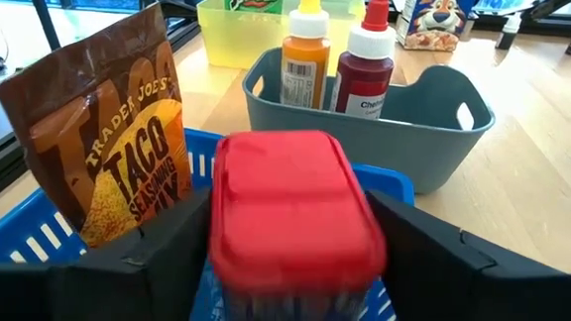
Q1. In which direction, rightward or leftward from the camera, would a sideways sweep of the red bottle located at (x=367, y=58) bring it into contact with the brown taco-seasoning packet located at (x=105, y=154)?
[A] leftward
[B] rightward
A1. A

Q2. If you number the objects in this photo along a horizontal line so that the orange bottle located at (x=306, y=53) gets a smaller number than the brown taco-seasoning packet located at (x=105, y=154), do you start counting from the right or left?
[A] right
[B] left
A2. A

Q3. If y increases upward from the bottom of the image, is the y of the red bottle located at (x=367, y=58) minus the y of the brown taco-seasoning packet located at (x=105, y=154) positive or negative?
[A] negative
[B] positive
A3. B

